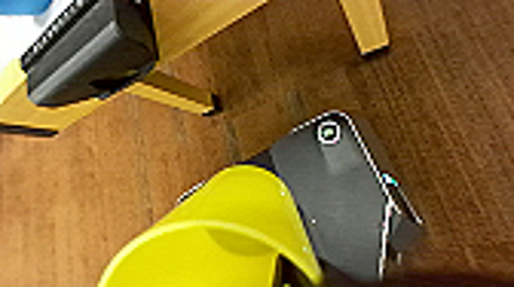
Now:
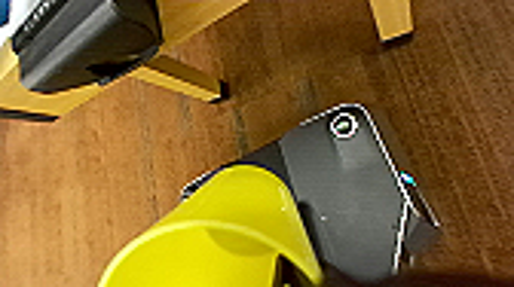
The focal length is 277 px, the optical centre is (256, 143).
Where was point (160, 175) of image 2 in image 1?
[154, 188]
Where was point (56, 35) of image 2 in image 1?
[63, 54]
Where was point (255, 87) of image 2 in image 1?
[246, 99]
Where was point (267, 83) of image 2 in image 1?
[257, 96]
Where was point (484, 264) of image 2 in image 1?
[469, 260]
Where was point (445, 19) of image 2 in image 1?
[418, 33]
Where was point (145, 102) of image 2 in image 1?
[139, 117]
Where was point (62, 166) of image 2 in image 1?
[56, 183]
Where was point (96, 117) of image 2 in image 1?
[90, 133]
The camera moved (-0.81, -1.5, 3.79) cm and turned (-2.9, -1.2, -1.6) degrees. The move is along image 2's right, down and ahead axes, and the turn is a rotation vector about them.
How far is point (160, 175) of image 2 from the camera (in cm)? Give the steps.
Match in image 1: (154, 188)
Lens distortion: small
Without the rotation = (154, 188) rotated by (2.9, 1.2, 1.6) degrees = (160, 171)
Parallax in y = 171 − 175 = -4 px, too small to triangulate
Depth by eye ≈ 143.5 cm
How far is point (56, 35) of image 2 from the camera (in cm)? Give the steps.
Match in image 1: (63, 54)
Lens distortion: small
Without the rotation = (63, 54) rotated by (2.9, 1.2, 1.6) degrees = (71, 34)
Parallax in x = 71 − 56 = 15 px
Pixels from centre = 71 − 256 = -185 px
Depth = (focal length × move right − pixels from centre × move ahead) ÷ parallax = (277 × (-0.81) − (-185) × 3.79) ÷ 15 = (-224.37 − (-701.15)) ÷ 15 = 476.78 ÷ 15 = 31.8 cm
